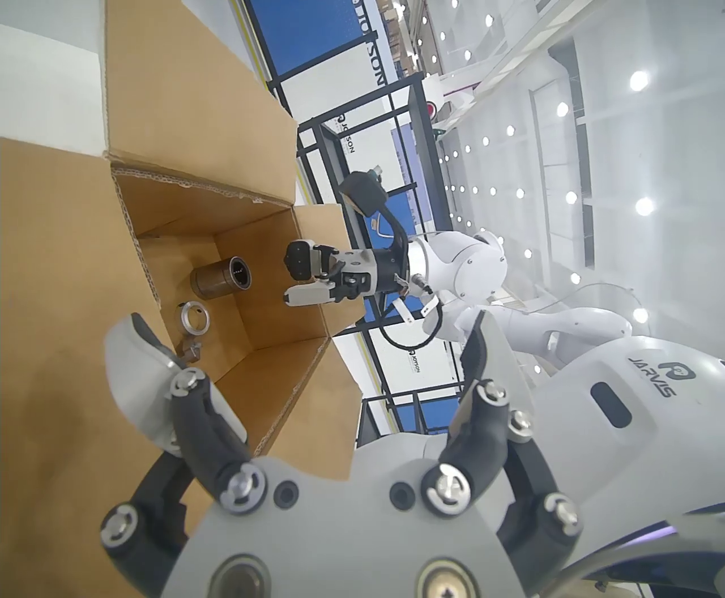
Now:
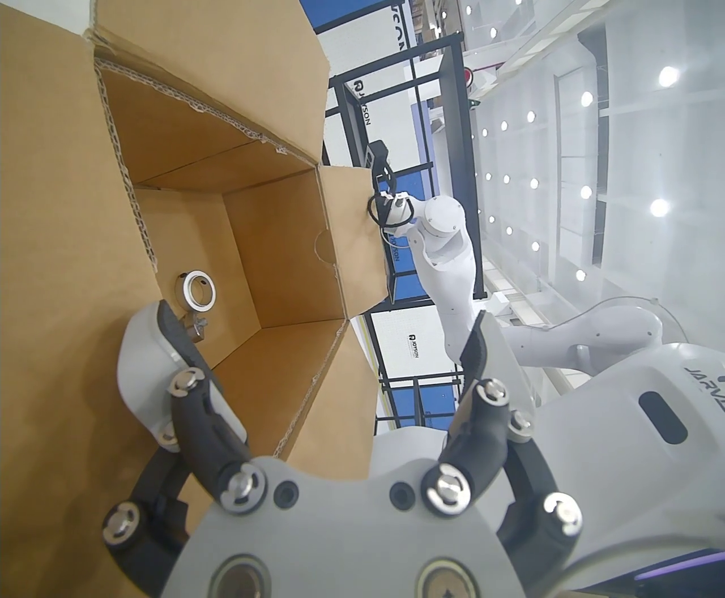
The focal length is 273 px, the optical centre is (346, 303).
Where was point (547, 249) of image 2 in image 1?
[540, 255]
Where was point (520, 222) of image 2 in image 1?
[510, 232]
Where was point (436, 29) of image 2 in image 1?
[413, 56]
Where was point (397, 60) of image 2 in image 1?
[367, 100]
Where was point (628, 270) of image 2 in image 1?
[621, 269]
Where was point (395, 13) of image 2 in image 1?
[370, 49]
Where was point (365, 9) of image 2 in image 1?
[343, 46]
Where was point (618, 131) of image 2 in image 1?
[596, 137]
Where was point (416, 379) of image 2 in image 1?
[415, 393]
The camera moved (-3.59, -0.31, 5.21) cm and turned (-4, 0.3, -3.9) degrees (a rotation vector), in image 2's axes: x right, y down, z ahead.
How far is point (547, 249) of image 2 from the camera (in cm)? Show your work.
Match in image 1: (540, 255)
Lens distortion: small
With the camera's turn undone = (540, 255) rotated by (4, -0.3, 3.9) degrees = (544, 249)
Parallax in x = 544 − 547 = -3 px, too small to triangulate
Estimated depth ≈ 478.7 cm
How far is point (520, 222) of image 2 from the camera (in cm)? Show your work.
Match in image 1: (510, 232)
Lens distortion: small
With the camera's turn undone = (510, 232) rotated by (4, -0.3, 3.9) degrees = (516, 223)
Parallax in x = 516 − 520 = -4 px, too small to triangulate
Estimated depth ≈ 525.4 cm
